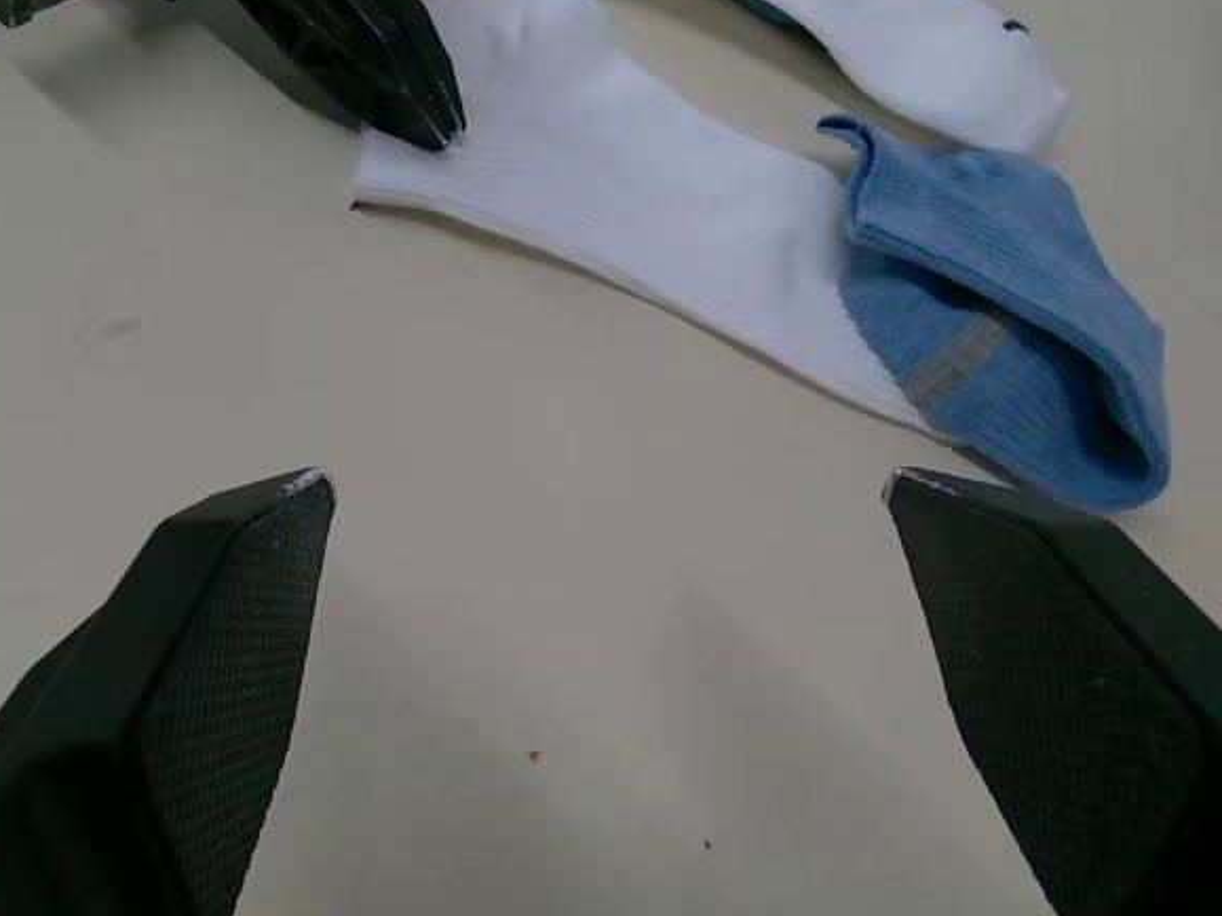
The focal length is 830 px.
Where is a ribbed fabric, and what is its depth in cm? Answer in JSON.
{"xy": [980, 288], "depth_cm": 20.3}
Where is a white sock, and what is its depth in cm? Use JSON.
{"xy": [914, 43], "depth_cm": 27.1}
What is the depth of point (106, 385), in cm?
15.1
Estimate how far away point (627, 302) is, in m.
0.200
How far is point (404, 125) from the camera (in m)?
0.198
